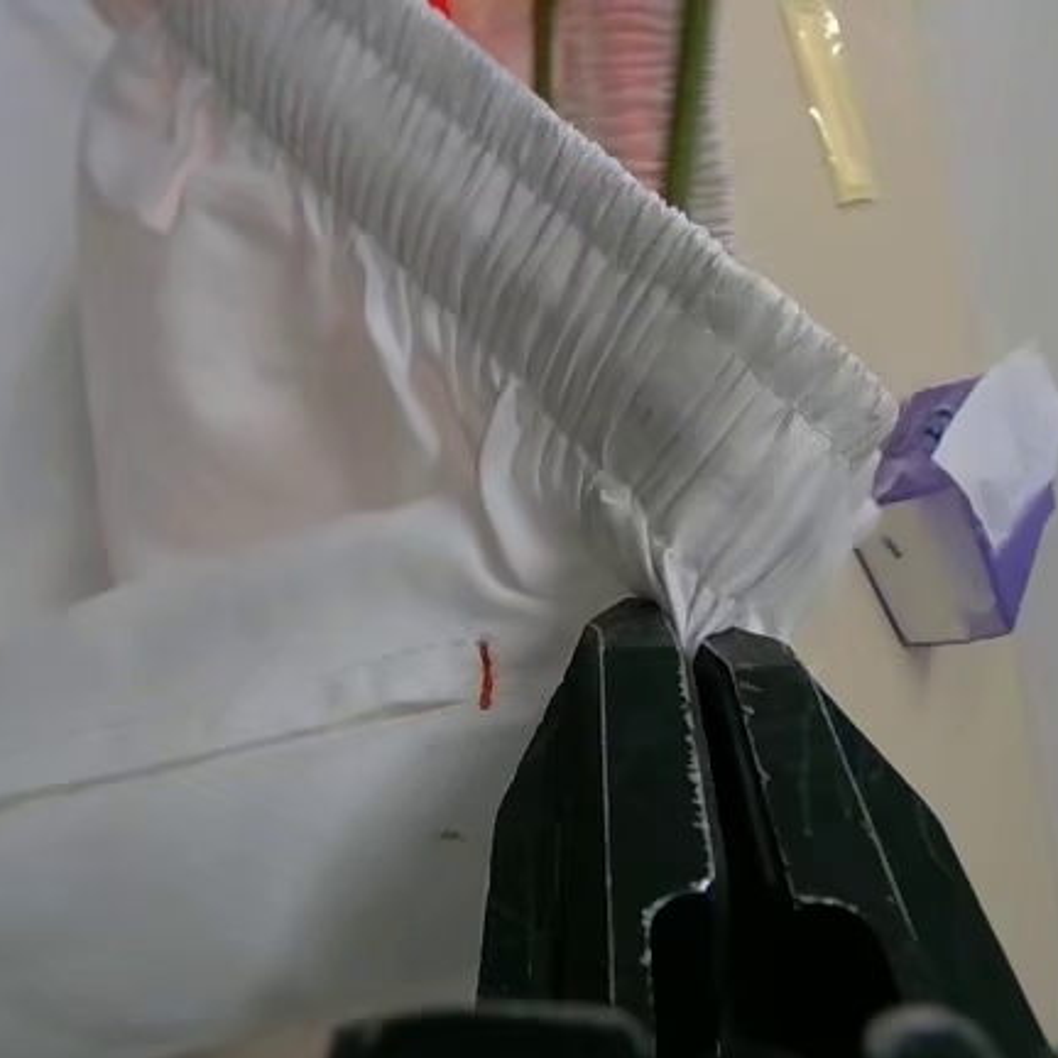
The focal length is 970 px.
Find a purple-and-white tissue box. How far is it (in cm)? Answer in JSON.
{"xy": [963, 491], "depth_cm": 44.6}
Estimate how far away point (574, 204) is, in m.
0.097
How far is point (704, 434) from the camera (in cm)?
9.1
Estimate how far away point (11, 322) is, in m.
0.178
